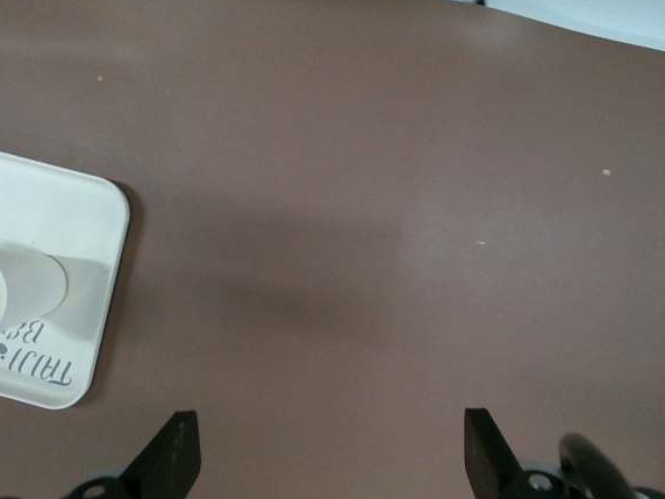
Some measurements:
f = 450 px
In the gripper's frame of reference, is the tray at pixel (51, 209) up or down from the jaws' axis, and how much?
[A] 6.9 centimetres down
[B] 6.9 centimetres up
B

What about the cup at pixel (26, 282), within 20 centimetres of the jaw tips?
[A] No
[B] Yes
A

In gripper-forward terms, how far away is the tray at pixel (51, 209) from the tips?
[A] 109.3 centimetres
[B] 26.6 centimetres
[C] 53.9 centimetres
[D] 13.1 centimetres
B

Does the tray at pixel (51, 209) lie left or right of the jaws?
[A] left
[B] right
A

